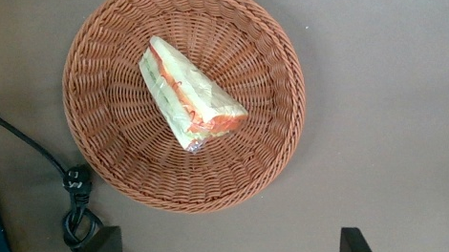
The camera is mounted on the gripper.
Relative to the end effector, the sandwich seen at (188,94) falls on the left.
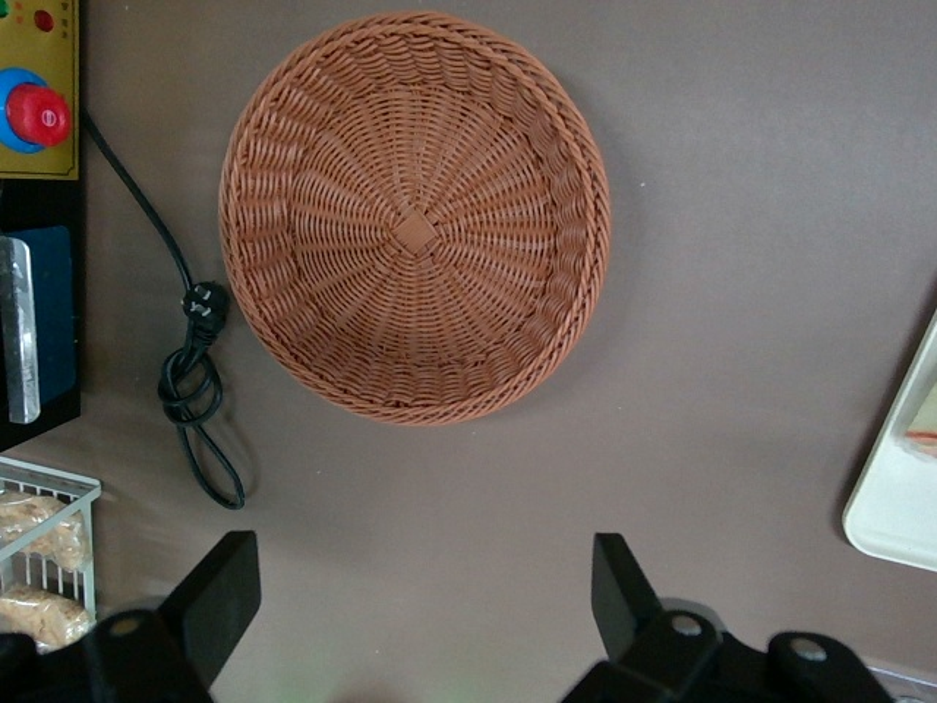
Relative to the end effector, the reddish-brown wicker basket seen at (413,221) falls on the left.
